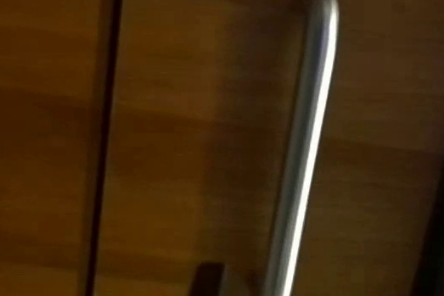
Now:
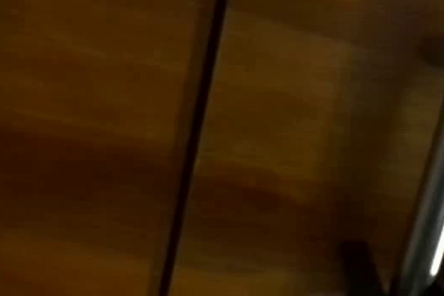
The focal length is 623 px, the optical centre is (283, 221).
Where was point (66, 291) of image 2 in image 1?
[11, 231]
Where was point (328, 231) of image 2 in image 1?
[231, 163]
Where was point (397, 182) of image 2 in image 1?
[284, 118]
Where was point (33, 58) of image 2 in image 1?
out of view
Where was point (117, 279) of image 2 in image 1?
[54, 218]
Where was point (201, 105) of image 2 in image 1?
[111, 63]
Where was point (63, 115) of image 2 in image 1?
out of view
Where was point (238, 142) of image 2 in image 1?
[146, 93]
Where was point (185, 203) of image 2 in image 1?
[106, 148]
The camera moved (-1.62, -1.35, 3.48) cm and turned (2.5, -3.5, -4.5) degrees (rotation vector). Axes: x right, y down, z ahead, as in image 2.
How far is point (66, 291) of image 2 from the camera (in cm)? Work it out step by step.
In image 1: (11, 231)
Lens distortion: small
With the camera's turn undone = (11, 231) rotated by (-2.5, 3.5, 4.5) degrees = (54, 238)
Shift in y = 238 − 291 = -53 px
Pixels from centre = 238 − 221 = 17 px
Depth = (focal length × move down − pixels from centre × move ahead) ÷ shift = (623 × (-1.35) − 17 × 3.48) ÷ (-53) = (-841.05 − 59.16) ÷ (-53) = -900.21 ÷ (-53) = 17.0 cm
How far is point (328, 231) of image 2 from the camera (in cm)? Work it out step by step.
In image 1: (231, 163)
Lens distortion: small
With the camera's turn undone = (231, 163) rotated by (-2.5, 3.5, 4.5) degrees = (273, 188)
Shift in x = 273 − 328 = -55 px
Pixels from centre = 273 − 283 = -10 px
Depth = (focal length × move right − pixels from centre × move ahead) ÷ shift = (623 × (-1.62) − (-10) × 3.48) ÷ (-55) = (-1009.26 − (-34.8)) ÷ (-55) = -974.46 ÷ (-55) = 17.7 cm
